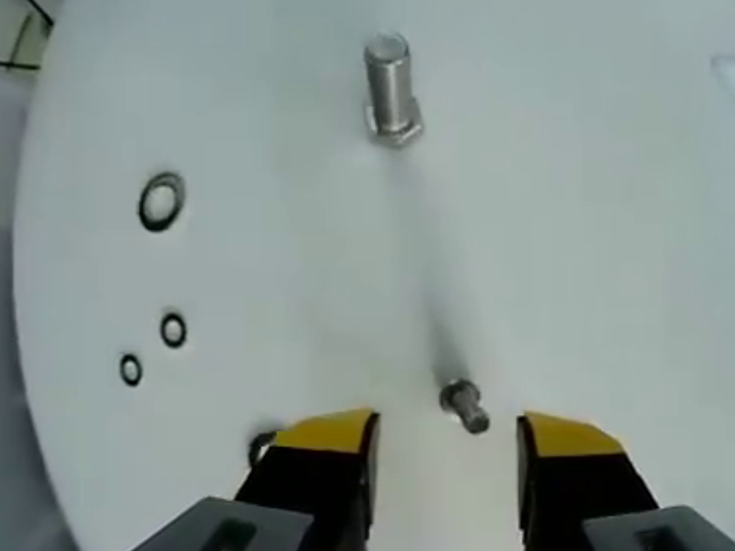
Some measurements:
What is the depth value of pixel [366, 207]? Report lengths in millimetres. 208 mm
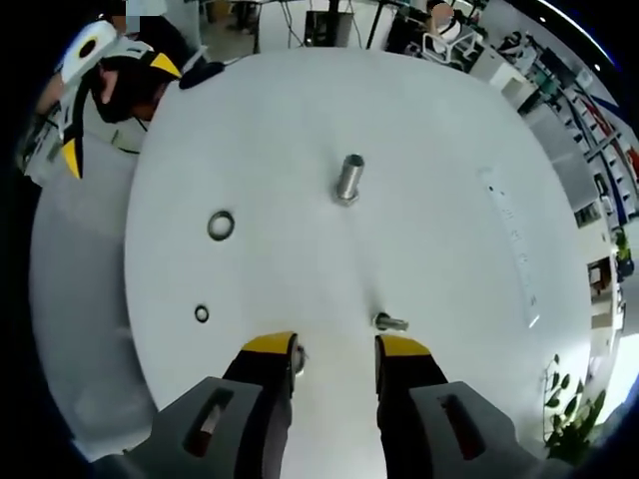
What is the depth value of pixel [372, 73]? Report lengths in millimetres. 342 mm
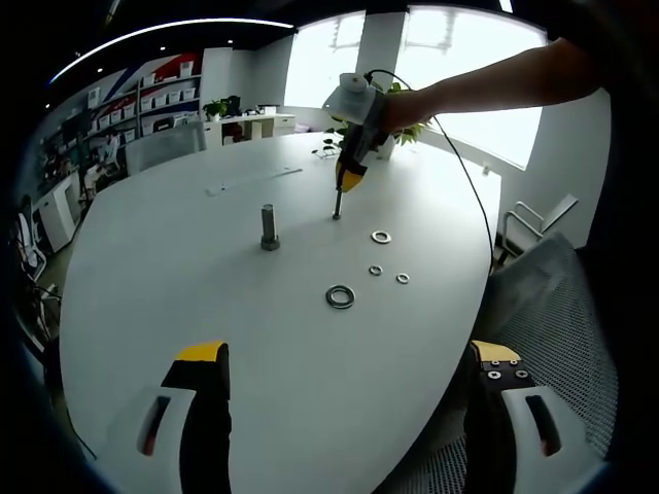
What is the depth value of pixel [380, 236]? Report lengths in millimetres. 387 mm
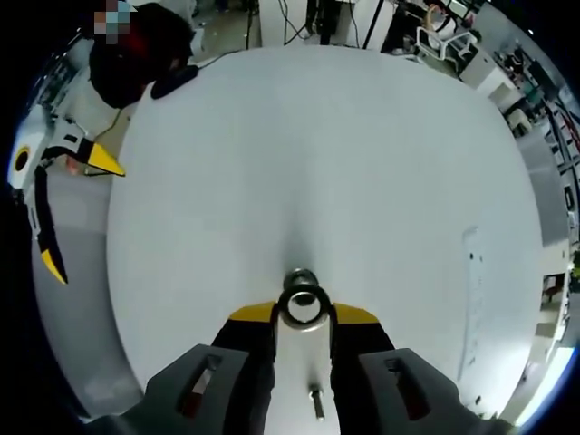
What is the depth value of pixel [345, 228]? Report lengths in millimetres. 211 mm
